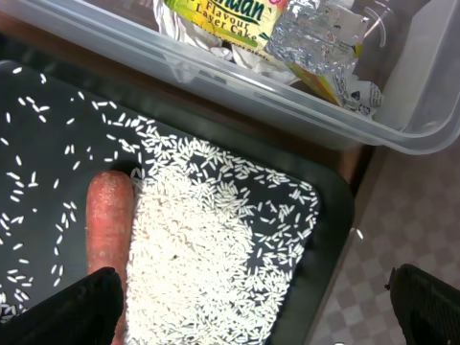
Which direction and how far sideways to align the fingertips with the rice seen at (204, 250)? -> left by 0.033 m
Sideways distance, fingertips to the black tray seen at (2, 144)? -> left by 0.171 m
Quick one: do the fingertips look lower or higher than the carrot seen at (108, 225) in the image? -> lower
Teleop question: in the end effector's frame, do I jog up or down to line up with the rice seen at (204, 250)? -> down
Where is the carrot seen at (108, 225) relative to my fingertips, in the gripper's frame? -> left by 0.086 m, down by 0.038 m, forward by 0.082 m
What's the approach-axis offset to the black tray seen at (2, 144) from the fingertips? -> approx. 0.126 m
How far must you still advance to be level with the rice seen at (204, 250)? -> approx. 0.094 m
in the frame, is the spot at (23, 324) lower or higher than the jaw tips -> lower
